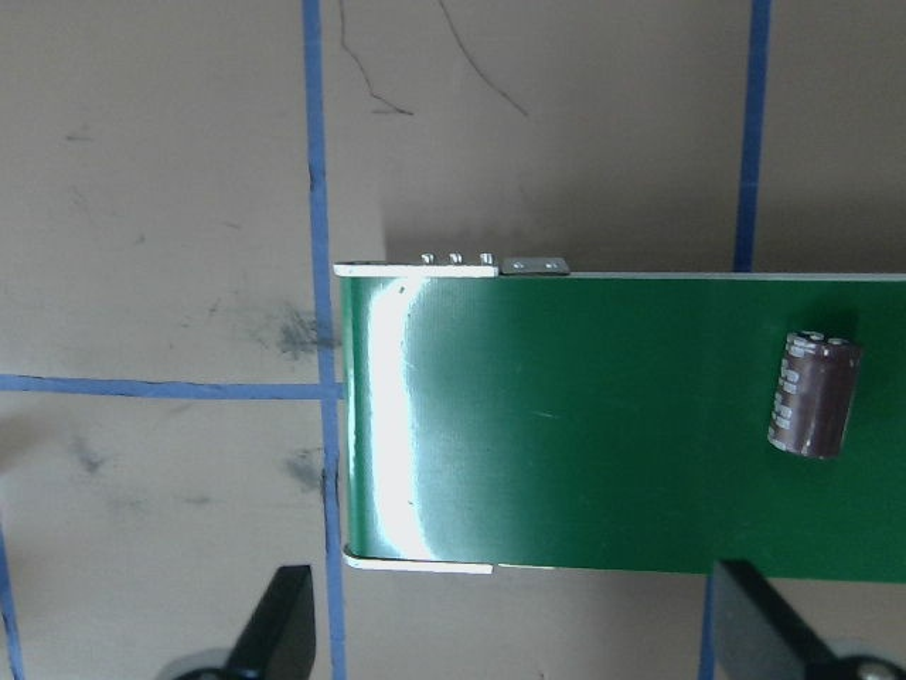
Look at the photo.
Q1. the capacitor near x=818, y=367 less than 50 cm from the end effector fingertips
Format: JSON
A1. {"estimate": true}

